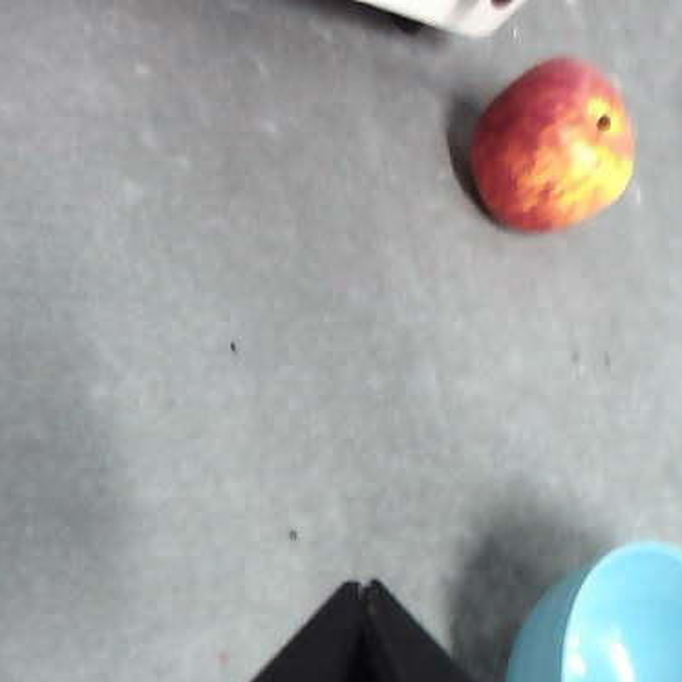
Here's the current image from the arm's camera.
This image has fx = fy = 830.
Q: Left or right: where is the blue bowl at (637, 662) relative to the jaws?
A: right
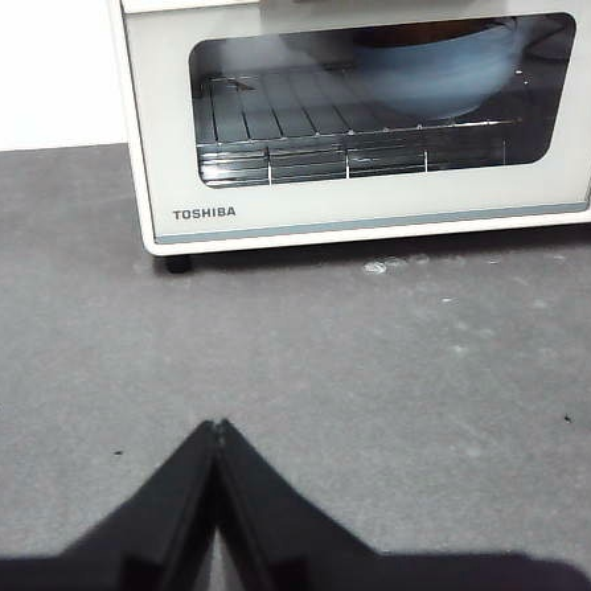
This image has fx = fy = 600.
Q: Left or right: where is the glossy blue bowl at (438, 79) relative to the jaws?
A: right
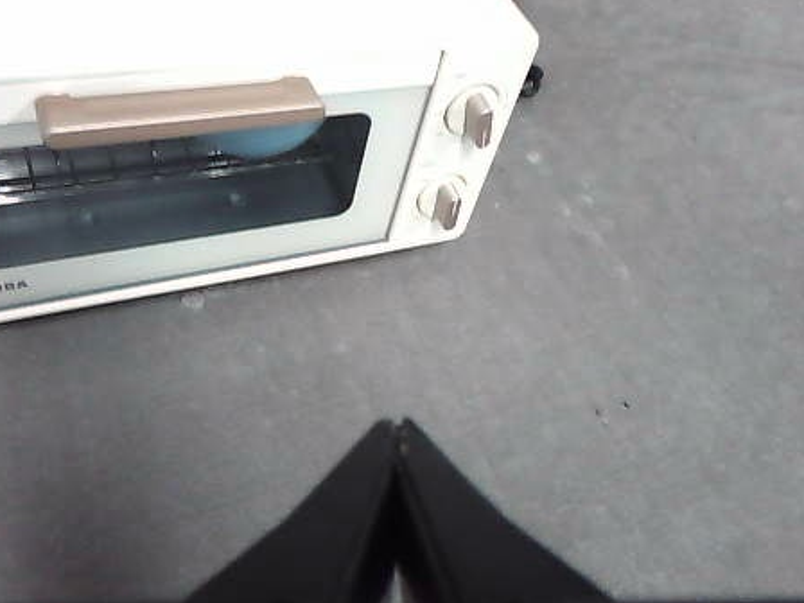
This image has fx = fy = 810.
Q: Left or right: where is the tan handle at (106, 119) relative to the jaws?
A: left
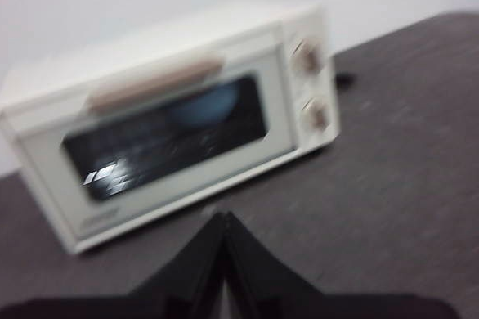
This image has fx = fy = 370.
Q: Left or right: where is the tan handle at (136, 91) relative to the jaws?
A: left
